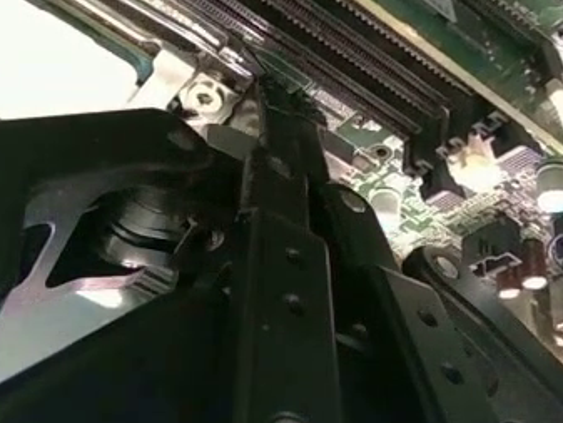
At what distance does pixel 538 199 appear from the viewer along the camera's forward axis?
0.158 m

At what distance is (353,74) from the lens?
0.478ft

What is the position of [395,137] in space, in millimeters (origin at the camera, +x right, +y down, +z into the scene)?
(27, -18, 161)

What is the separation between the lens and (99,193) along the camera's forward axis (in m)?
0.097

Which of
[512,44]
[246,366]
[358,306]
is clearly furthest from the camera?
[512,44]

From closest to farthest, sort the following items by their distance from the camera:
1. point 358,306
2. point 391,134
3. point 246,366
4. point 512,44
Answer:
point 246,366
point 358,306
point 512,44
point 391,134

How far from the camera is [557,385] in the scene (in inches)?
4.01

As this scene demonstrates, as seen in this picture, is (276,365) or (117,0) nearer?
(276,365)

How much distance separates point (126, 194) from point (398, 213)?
0.086 m

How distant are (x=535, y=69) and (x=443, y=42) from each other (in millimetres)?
31

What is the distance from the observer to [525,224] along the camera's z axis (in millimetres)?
178

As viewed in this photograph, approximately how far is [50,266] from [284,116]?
0.061 metres

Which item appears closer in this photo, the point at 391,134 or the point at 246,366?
the point at 246,366

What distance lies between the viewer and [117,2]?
138 mm

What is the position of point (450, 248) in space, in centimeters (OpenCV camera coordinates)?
(4.7, 1.0, 19.1)

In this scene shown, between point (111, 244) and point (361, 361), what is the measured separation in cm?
4.4

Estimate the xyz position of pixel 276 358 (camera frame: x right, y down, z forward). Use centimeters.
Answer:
(-0.1, 1.6, 7.3)

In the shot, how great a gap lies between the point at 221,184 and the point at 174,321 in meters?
0.041

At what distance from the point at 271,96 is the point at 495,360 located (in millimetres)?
69

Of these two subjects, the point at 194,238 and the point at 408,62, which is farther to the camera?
the point at 408,62

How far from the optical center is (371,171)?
171mm

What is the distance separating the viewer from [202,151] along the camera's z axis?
0.117 m

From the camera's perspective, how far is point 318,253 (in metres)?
0.096
